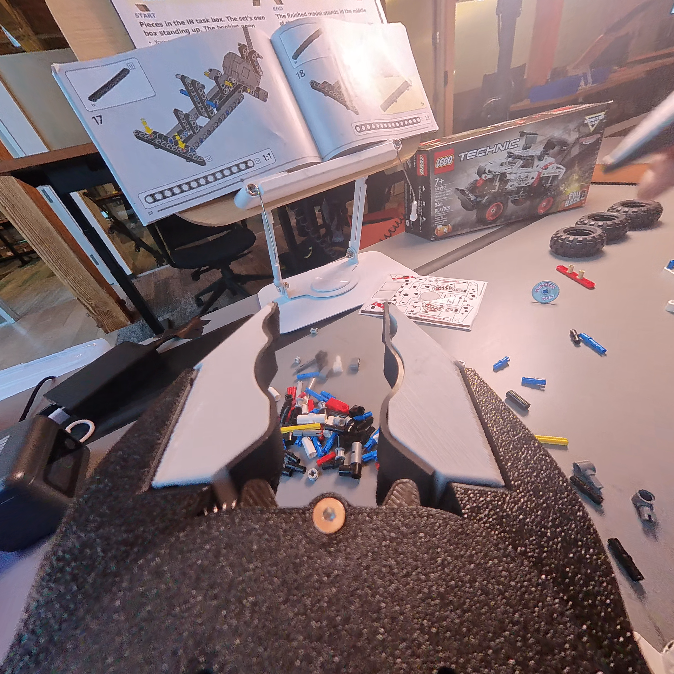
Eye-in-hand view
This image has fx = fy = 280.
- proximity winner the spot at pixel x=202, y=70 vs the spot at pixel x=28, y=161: spot at pixel x=202, y=70
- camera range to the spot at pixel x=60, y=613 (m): 0.04
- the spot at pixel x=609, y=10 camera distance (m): 2.68
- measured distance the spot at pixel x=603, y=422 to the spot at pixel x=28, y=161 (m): 1.69
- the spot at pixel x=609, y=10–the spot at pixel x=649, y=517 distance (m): 4.74
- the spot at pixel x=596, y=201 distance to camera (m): 0.49
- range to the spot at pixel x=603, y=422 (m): 0.19
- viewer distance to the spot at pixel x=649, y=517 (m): 0.15
